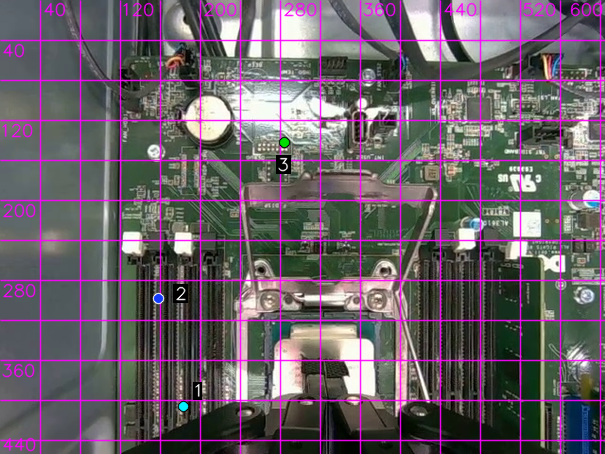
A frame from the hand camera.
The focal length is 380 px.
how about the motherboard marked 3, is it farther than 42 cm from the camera no
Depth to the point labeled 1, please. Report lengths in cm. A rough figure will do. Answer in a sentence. I'd estimate 16 cm.
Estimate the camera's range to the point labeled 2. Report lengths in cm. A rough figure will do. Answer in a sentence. It's 16 cm away.
